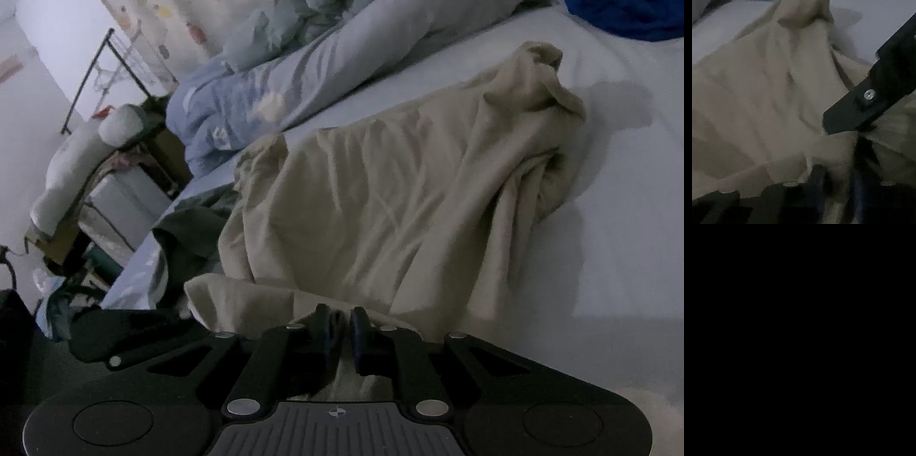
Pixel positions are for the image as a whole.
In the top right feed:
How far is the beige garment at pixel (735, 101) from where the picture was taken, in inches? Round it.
12 inches.
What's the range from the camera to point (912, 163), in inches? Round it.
6 inches.
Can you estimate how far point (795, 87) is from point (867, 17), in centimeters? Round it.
23 centimeters.
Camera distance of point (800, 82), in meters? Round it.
0.27 meters.
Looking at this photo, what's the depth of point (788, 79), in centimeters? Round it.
29 centimeters.
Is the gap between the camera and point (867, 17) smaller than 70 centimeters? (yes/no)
Yes.
